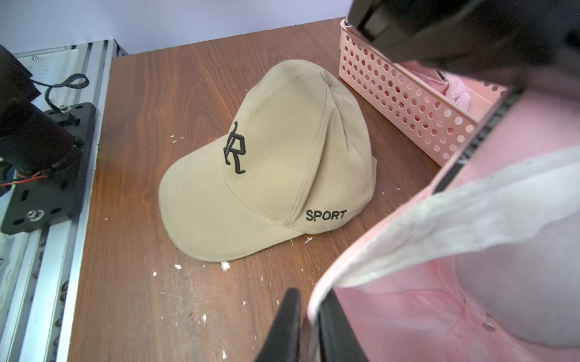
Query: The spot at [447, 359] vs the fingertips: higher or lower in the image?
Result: In the image, the spot at [447, 359] appears lower than the fingertips.
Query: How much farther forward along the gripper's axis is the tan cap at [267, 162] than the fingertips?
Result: I'd say 13.7 centimeters.
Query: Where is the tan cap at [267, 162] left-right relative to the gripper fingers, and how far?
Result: Estimate: 3.5 centimeters to the left.
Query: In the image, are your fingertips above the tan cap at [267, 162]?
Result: No.
